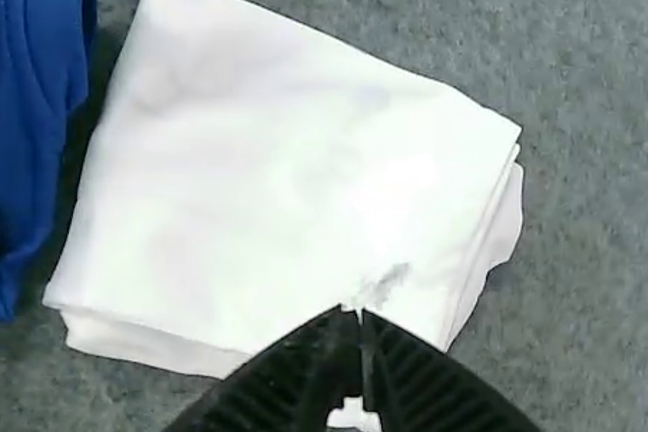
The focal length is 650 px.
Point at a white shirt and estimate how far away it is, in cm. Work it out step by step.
Location: (271, 162)
Endpoints: (90, 145), (481, 285)
Apparent size = √((481 − 90)² + (285 − 145)²) = 415 px
True size ≈ 16.6 cm
Depth = focal length × true size / apparent size = 650 × 16.6 / 415 = 26.0 cm
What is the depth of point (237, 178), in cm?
25.4
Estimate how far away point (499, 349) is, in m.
0.32
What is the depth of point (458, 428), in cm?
10.0
